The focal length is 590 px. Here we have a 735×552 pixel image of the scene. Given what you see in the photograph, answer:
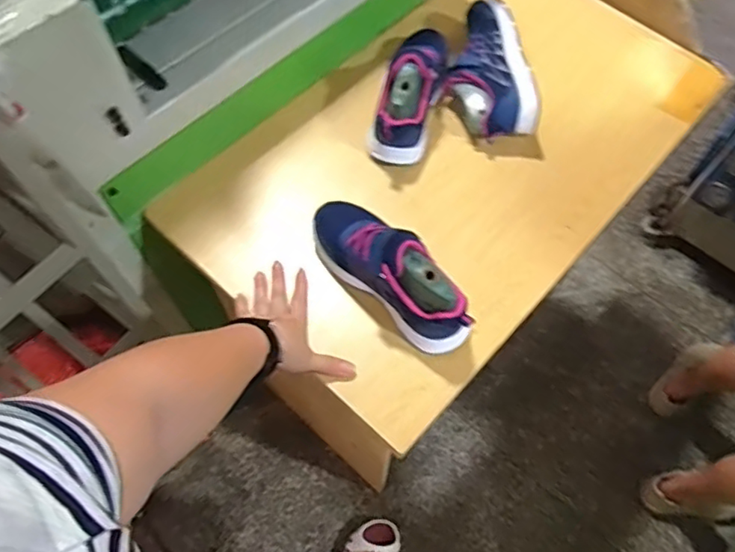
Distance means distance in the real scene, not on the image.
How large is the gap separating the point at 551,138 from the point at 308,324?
1.502ft

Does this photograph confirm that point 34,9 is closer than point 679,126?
Yes

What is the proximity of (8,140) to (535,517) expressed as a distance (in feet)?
4.026

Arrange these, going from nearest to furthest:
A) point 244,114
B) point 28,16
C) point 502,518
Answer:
point 28,16, point 244,114, point 502,518

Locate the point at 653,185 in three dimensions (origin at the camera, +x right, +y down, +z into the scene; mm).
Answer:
(843, -268, 1698)

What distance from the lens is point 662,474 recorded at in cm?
133.1

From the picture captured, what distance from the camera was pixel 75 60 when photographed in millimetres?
581

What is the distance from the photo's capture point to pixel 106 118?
25.90 inches

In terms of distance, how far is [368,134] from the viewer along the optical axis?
0.852 metres

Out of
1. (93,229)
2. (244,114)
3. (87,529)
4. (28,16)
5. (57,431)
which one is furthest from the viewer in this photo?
(244,114)

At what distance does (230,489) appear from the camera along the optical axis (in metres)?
1.357

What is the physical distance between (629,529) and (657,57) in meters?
1.011

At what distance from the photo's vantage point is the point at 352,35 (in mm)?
912

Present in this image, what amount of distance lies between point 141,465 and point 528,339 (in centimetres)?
123.8

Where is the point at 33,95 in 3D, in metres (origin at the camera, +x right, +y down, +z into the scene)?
(-0.315, -0.170, 0.569)

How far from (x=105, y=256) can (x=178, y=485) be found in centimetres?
76.5

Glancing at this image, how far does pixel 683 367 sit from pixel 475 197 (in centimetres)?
90.2

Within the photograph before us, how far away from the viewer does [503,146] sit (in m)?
0.859

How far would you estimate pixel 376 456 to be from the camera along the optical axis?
41.87 inches

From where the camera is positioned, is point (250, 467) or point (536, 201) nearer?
point (536, 201)

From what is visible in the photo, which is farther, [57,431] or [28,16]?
[28,16]

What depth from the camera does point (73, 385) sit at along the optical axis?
14.98 inches

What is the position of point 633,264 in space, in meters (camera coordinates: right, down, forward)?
(0.761, -0.033, 1.647)
